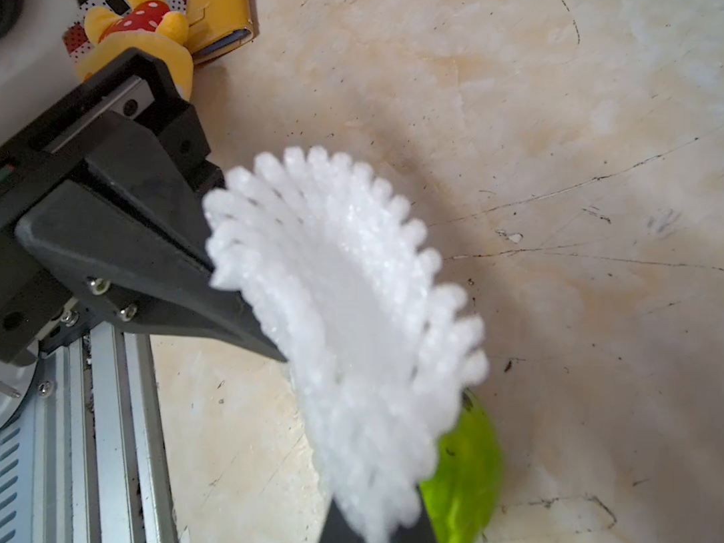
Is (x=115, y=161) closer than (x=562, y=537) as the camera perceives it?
Yes

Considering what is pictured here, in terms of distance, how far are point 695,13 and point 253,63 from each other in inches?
14.33

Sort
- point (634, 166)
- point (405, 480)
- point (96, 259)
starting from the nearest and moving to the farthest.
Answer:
point (405, 480) → point (96, 259) → point (634, 166)

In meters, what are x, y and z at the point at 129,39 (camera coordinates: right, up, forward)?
(-0.207, 0.194, 0.382)

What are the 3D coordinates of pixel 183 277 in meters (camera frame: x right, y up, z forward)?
(-0.053, -0.001, 0.134)

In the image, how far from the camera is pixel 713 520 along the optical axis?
0.185 m

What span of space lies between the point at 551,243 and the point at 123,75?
0.220 meters

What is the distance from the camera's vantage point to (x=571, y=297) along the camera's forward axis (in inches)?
9.29

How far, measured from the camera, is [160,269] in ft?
0.435

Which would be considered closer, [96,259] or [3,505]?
[96,259]

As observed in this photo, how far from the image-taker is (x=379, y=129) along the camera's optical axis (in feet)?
1.096

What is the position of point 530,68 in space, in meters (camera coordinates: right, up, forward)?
(0.119, 0.134, 0.304)

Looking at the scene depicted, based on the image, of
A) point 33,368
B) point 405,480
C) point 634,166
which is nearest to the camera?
point 405,480

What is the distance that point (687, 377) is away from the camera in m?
0.205

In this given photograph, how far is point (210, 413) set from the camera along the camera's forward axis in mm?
291

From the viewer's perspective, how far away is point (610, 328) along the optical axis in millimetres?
224

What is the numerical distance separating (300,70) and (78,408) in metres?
0.310

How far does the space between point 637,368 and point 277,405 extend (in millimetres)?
191

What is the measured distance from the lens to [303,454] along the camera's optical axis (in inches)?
10.16

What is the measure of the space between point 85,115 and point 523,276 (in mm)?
216

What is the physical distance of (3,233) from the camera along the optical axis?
4.83 inches

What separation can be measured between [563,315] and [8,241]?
0.762ft
